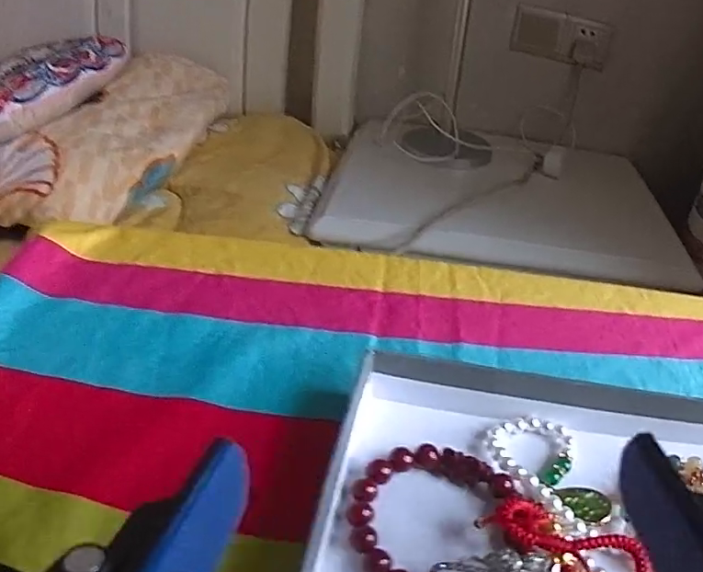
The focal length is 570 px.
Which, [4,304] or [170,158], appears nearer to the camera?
[4,304]

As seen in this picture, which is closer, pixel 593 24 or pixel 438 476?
pixel 438 476

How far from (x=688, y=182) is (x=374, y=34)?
669 millimetres

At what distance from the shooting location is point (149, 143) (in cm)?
76.1

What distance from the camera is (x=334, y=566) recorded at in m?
0.20

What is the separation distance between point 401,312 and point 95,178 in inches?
20.49

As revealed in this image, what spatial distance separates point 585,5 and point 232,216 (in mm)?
681

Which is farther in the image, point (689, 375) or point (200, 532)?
point (689, 375)

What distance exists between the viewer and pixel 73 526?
0.685 feet

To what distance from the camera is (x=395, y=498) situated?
0.747ft

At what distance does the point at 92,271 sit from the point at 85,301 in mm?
31

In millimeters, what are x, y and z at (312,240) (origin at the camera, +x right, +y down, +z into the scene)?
(-49, -57, 710)

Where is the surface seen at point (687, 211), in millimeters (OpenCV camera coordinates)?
(661, -152, 973)

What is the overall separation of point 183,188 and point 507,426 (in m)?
0.66

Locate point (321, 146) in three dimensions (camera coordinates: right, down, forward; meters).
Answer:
(-0.053, -0.228, 0.910)

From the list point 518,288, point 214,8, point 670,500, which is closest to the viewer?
point 670,500

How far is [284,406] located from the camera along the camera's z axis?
273 millimetres

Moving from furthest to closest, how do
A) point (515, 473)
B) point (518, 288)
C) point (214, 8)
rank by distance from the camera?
point (214, 8), point (518, 288), point (515, 473)

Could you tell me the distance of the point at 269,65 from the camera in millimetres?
950

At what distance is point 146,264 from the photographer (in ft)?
1.19

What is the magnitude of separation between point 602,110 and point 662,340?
2.443ft

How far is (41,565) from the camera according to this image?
0.627 ft

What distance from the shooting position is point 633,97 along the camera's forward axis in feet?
2.95
